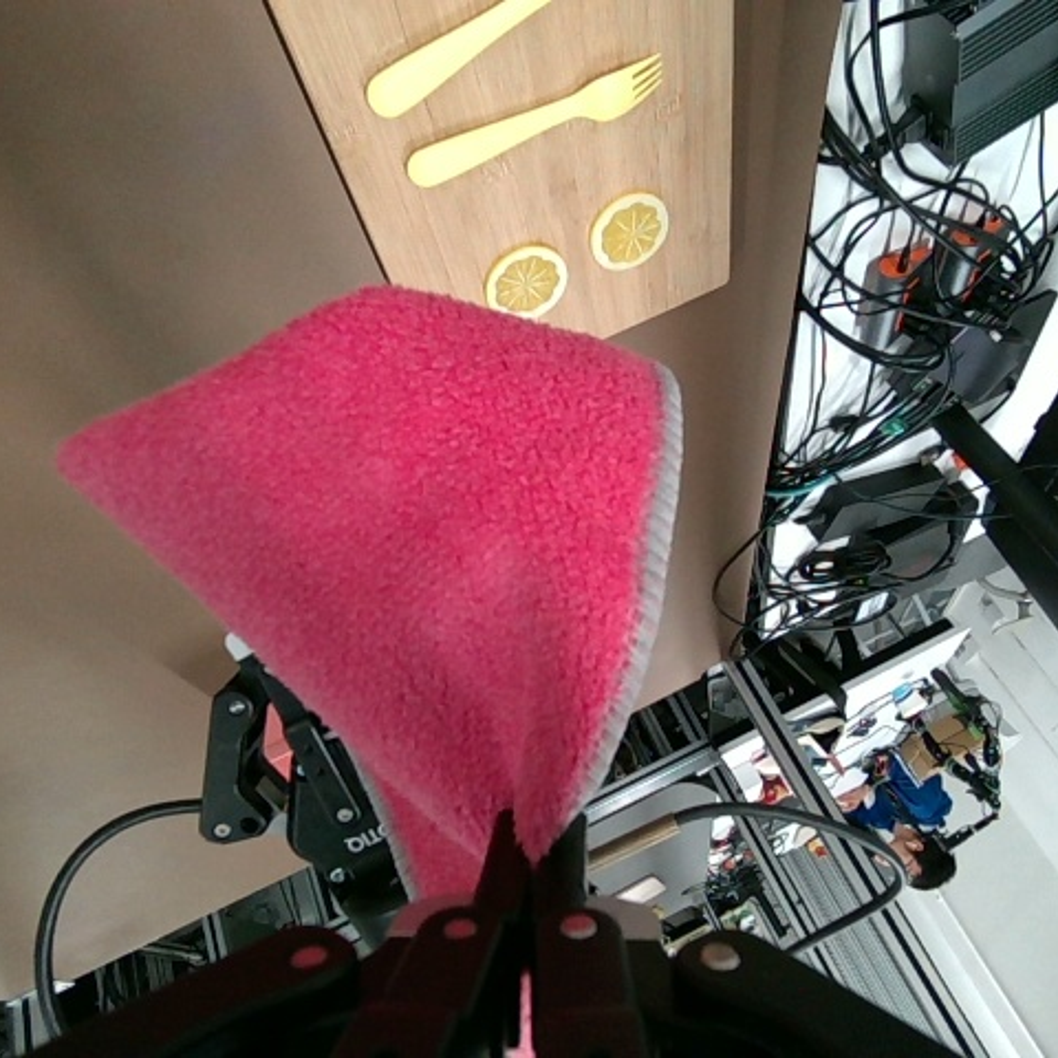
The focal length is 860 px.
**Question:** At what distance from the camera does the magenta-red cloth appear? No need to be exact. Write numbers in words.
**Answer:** nineteen centimetres

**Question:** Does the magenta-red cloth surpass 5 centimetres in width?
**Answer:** yes

